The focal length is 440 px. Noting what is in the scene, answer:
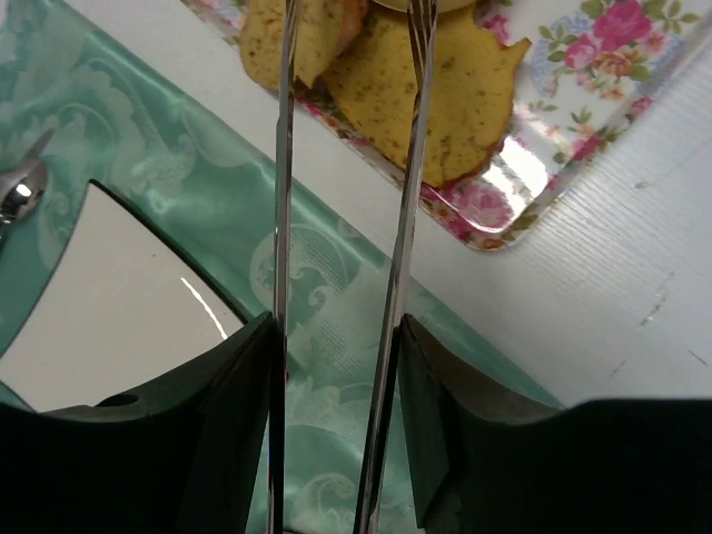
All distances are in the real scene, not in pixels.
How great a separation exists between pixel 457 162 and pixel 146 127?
23.9 cm

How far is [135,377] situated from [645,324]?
0.354 metres

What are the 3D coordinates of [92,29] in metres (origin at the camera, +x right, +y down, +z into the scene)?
(-0.205, -0.190, 0.335)

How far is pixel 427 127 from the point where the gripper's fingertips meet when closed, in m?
0.138

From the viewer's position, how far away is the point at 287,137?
11.37 inches

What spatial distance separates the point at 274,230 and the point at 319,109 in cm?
8.4

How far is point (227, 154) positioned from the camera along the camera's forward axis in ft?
1.001

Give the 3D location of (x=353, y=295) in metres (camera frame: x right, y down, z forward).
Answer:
(-0.002, 0.014, 0.281)

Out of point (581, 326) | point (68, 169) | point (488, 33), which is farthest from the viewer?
point (68, 169)

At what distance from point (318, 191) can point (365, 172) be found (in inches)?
1.34

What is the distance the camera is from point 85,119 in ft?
1.141

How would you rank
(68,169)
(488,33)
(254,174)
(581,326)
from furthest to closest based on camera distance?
(68,169) → (254,174) → (581,326) → (488,33)

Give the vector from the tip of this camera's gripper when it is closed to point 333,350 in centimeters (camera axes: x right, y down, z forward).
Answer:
(-0.9, 3.5, 14.0)

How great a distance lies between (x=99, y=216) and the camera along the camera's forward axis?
33.3 cm

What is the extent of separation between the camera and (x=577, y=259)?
0.794 feet

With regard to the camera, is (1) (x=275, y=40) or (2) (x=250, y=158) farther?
(2) (x=250, y=158)

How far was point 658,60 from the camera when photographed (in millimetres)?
218

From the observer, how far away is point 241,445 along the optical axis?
0.336 feet

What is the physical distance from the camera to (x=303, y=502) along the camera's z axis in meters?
0.309

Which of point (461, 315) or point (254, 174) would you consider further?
point (254, 174)

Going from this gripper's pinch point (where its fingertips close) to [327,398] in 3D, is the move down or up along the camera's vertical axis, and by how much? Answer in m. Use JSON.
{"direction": "down", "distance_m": 0.068}

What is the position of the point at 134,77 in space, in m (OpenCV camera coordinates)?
(-0.168, -0.148, 0.325)

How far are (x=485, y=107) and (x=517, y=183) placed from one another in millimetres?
47

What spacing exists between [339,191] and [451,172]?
0.259 ft

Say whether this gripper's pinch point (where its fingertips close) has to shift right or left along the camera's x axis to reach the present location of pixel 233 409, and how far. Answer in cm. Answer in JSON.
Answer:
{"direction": "left", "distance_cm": 2.1}

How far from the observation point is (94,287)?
1.144 ft

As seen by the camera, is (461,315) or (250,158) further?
(250,158)
